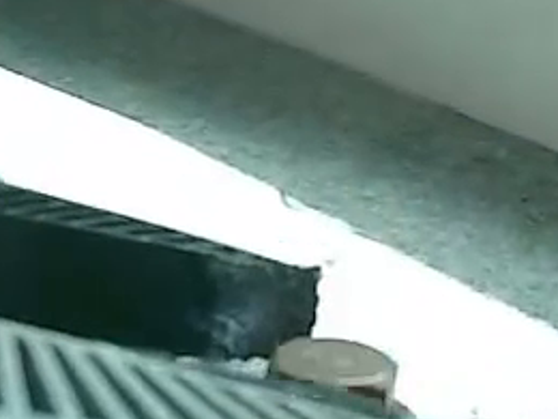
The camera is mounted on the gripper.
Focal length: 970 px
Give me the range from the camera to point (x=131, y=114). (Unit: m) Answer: 0.518 meters
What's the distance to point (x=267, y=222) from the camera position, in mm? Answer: 430 millimeters
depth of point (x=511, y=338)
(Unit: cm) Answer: 36.5 centimeters
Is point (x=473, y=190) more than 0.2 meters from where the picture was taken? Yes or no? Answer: yes
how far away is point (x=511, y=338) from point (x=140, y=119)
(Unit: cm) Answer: 23.8 centimeters
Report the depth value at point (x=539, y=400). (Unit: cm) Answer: 33.2 centimeters
